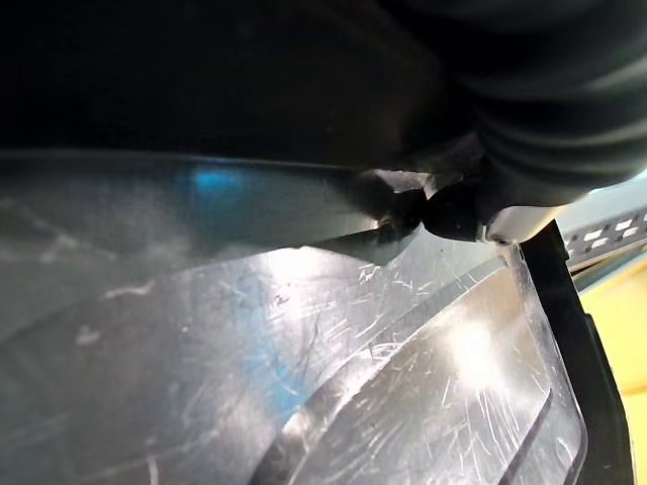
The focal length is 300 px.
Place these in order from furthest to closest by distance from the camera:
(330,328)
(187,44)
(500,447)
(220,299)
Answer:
(500,447)
(330,328)
(220,299)
(187,44)

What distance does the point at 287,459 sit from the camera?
0.282ft

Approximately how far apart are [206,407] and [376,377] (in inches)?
2.06

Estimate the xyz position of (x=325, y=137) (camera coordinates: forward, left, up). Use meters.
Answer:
(0.066, 0.001, 0.025)

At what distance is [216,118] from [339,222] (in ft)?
0.147

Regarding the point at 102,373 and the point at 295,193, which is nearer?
the point at 102,373

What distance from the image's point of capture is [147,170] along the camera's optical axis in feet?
0.166

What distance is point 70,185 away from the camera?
5.3cm

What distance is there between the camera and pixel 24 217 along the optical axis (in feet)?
0.155

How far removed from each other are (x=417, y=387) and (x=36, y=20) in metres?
0.125

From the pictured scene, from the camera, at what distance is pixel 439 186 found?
112 millimetres

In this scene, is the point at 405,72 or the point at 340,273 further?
the point at 340,273

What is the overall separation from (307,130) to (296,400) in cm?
7.0

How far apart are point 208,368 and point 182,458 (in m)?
0.018

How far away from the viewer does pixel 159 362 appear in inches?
2.09

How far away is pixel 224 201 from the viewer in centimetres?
6.3

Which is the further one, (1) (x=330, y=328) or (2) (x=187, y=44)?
(1) (x=330, y=328)

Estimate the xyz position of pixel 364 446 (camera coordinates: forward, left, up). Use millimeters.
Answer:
(107, -11, -69)

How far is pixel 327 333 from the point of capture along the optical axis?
0.082 m

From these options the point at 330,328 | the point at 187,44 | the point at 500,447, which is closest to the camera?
the point at 187,44

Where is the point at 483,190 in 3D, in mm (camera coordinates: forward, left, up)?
(84, -42, 17)

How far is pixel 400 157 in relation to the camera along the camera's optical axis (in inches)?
3.44

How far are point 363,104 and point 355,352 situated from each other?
0.065m
